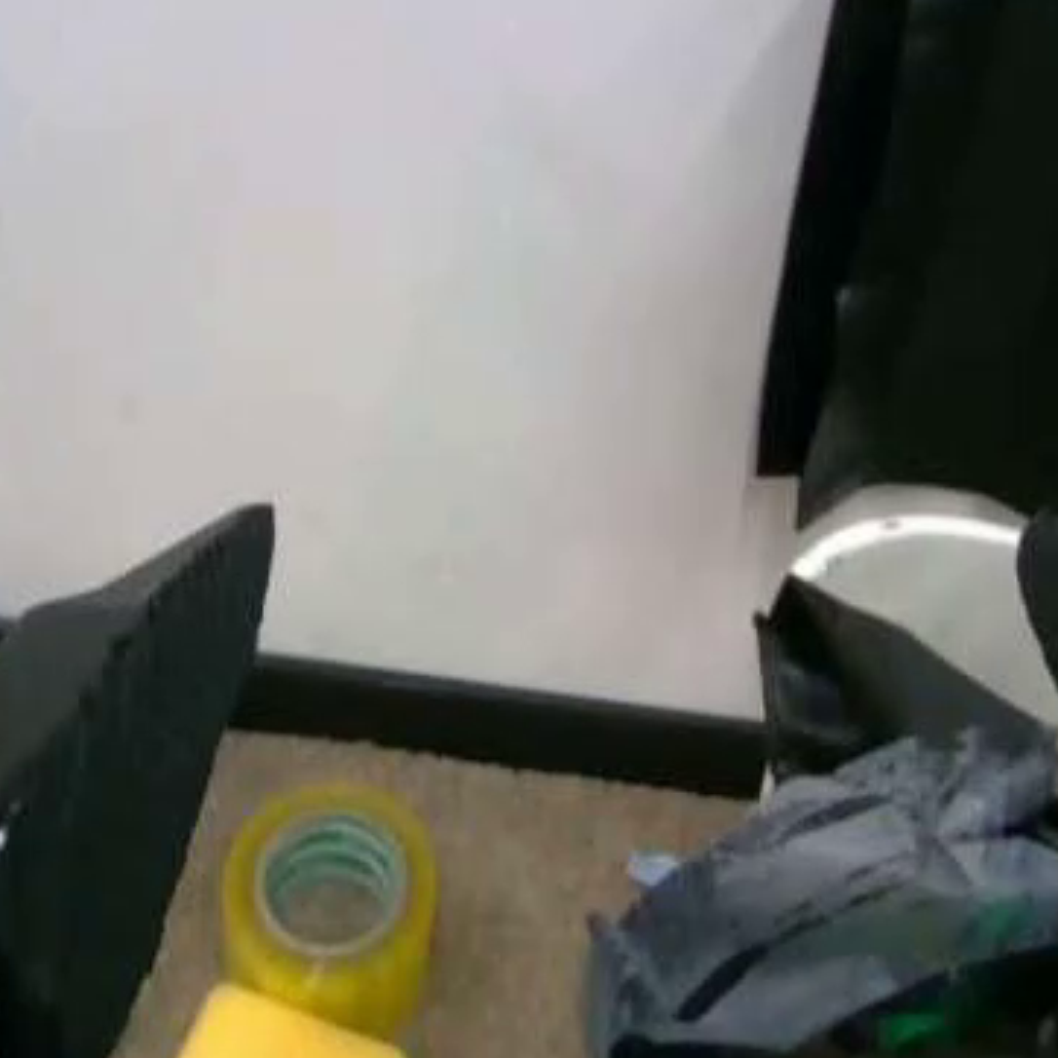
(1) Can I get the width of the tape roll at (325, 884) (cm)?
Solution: My estimate is 11.9 centimetres.
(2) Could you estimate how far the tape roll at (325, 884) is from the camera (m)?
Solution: It's 0.588 metres away.
